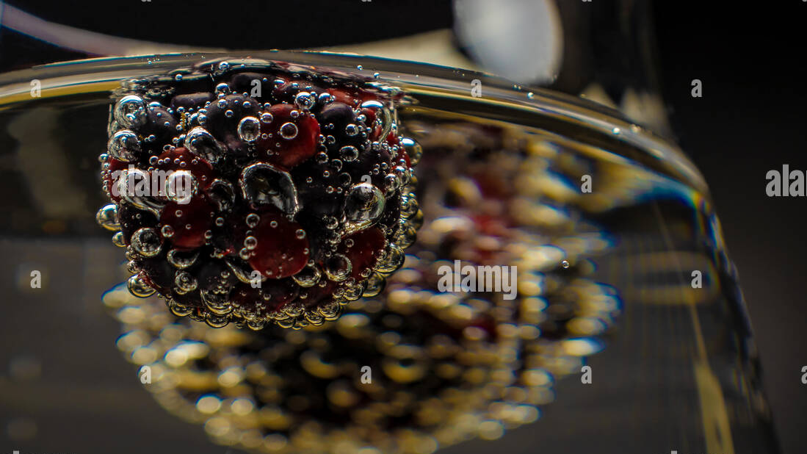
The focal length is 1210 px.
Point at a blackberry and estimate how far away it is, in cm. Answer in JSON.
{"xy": [258, 191], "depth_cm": 7.6}
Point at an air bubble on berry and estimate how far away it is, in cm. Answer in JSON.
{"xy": [269, 188], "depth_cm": 7.6}
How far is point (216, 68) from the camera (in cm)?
8.0
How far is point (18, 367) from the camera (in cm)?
8.6
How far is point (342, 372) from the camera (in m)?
0.09
